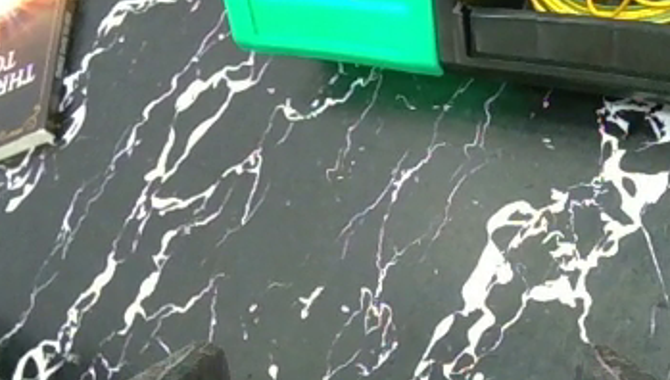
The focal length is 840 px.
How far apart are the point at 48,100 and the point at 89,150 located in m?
0.053

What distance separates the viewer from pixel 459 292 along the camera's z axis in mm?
335

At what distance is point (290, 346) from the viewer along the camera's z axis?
0.369 metres

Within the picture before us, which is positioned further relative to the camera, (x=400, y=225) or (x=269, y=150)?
(x=269, y=150)

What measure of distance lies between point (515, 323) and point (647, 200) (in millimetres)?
69

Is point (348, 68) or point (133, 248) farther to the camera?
point (133, 248)

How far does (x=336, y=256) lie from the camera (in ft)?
1.236

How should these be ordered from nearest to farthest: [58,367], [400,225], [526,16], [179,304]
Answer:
[526,16] → [400,225] → [179,304] → [58,367]

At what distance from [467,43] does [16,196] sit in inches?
12.40

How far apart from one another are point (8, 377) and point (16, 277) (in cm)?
6.0

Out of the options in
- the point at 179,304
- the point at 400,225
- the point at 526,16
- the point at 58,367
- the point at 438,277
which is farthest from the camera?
the point at 58,367

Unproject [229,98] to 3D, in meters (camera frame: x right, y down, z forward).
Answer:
(-0.054, -0.048, 0.461)

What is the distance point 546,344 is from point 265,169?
6.96 inches

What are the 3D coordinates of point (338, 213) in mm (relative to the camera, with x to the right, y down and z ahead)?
(3, 11, 386)

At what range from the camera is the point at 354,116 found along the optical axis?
40.8cm

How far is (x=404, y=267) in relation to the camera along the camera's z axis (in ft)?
1.163

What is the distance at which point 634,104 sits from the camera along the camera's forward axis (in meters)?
0.328

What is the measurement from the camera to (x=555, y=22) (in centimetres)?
30.9

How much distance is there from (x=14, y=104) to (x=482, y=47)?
0.335 m

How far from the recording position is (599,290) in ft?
0.992

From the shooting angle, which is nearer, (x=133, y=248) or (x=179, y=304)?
(x=179, y=304)

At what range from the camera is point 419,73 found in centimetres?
39.7

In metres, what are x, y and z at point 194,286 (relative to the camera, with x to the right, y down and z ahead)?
(-0.067, 0.048, 0.416)
